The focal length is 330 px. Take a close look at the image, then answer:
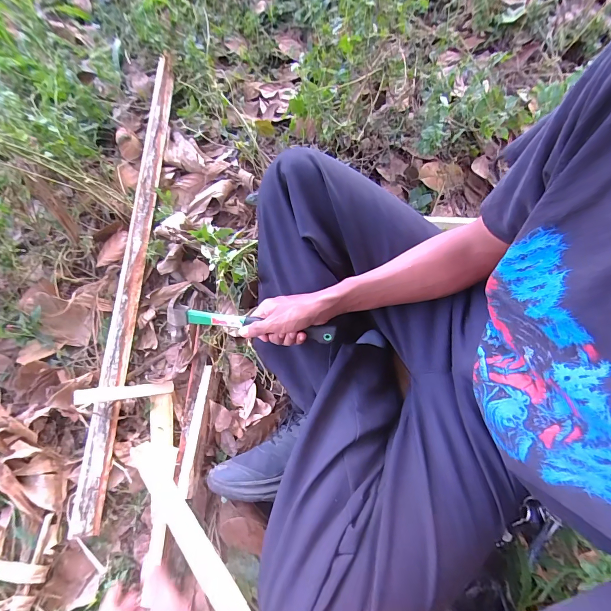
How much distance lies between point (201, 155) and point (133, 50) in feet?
1.34

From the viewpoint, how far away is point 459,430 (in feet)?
1.46

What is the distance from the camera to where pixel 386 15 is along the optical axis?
2.231 feet

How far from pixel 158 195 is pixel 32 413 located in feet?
1.54

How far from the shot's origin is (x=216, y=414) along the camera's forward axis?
0.55 meters

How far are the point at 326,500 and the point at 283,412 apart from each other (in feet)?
0.62

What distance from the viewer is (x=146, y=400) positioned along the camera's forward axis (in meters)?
0.61

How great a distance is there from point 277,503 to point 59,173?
0.67m

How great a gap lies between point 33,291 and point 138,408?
11.31 inches

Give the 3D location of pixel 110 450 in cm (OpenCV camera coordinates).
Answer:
(-33.4, 24.9, 55.9)

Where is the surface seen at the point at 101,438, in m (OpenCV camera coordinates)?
(-0.348, 0.227, 0.556)

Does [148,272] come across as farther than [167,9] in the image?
No

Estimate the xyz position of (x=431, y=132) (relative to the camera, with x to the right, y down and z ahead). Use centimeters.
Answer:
(25.8, -35.4, 66.5)

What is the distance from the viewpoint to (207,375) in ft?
1.91

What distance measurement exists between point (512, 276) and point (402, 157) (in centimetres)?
59.7

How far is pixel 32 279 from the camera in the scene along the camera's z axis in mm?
656

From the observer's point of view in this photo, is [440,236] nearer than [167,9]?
Yes

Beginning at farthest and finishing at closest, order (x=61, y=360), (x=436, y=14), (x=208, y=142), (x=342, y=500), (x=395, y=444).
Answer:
(x=436, y=14), (x=208, y=142), (x=61, y=360), (x=395, y=444), (x=342, y=500)

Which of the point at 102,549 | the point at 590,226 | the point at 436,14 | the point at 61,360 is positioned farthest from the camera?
the point at 436,14

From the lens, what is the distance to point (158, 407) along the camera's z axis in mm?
594

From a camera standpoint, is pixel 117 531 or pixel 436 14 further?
pixel 436 14

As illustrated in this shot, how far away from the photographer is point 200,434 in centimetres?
55.3

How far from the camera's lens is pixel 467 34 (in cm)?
95.3
